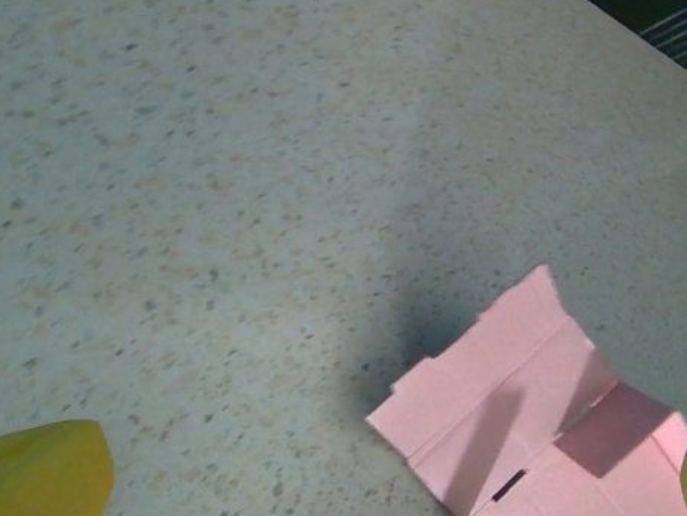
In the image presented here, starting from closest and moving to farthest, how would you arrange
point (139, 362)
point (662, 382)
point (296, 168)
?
1. point (139, 362)
2. point (296, 168)
3. point (662, 382)

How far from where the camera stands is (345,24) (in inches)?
11.61

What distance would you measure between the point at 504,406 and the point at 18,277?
0.637 feet

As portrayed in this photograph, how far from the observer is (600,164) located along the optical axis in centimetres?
42.9

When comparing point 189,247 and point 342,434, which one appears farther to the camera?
point 342,434

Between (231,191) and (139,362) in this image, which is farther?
(231,191)

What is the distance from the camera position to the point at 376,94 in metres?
0.298

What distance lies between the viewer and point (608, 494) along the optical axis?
275 mm

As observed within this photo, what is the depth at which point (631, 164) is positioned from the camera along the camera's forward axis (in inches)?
18.22

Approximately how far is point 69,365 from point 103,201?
0.056 m

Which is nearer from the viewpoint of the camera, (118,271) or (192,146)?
(118,271)

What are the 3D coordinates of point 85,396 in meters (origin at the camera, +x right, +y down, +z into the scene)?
(-0.081, 0.044, 0.190)

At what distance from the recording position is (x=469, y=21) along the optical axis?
0.363 meters

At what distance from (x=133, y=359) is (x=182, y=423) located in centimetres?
2.8

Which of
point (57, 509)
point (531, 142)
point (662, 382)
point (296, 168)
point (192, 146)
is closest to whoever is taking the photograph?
point (57, 509)

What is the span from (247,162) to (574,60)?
32.1cm

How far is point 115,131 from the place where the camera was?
0.699ft

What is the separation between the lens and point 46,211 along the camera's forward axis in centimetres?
19.4

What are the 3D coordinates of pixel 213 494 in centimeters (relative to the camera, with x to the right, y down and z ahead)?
(-4.5, 8.2, 20.7)

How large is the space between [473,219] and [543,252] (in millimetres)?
66

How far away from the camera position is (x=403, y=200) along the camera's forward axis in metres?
0.293

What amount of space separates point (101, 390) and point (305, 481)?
8.5cm

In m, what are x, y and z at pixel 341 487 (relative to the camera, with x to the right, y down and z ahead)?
(-0.001, 0.093, 0.237)
